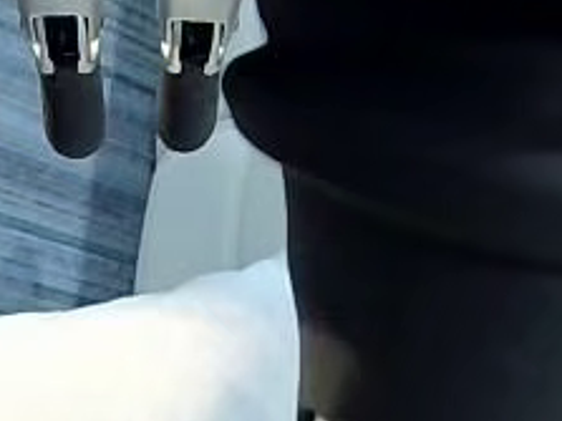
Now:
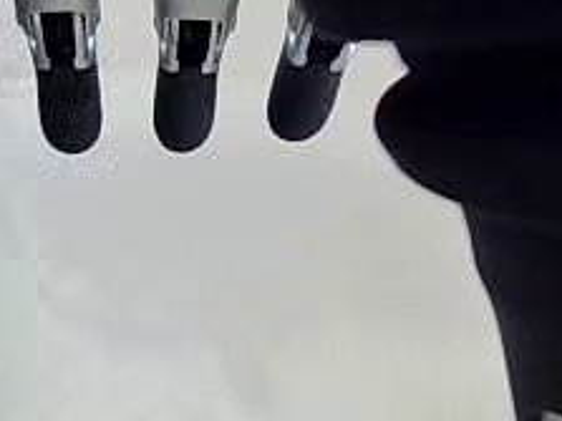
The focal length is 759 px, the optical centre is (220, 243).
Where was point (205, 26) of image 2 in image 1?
on the gripper
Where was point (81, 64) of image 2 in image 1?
on the gripper
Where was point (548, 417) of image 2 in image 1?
on the gripper
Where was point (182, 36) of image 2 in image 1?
on the gripper
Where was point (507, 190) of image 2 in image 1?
on the gripper
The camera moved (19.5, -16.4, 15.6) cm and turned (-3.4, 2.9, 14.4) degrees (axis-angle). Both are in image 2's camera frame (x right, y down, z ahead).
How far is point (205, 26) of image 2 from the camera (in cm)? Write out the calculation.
Same point in image 1: it moves with the camera, so can't triangulate
Depth ≈ 15.6 cm
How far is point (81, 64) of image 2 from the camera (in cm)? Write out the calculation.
Same point in image 1: it moves with the camera, so can't triangulate
Depth ≈ 16.5 cm
